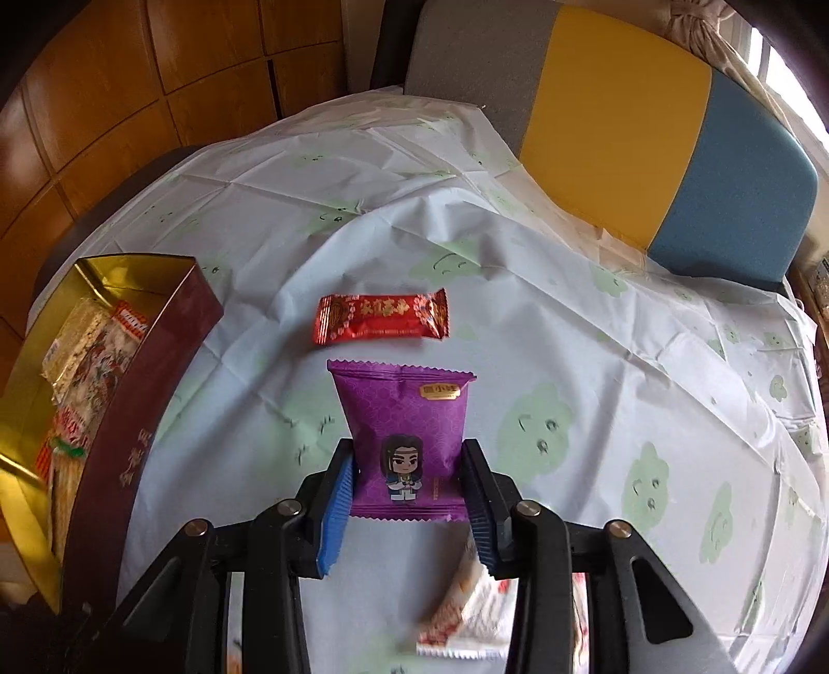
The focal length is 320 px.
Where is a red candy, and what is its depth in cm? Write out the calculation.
Position in the image: (343, 317)
Opposite edges: (315, 320), (447, 313)
Size in pixels = √((447 - 315)² + (320 - 313)²) = 132 px
Actual size ≈ 8.1 cm
Distance from the camera = focal length × actual size / size in pixels = 320 × 8.1 / 132 = 19.6 cm
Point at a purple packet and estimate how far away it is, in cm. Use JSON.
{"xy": [404, 412], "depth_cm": 9.6}
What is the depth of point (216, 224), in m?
0.276
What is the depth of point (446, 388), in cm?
9.7
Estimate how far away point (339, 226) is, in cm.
24.9
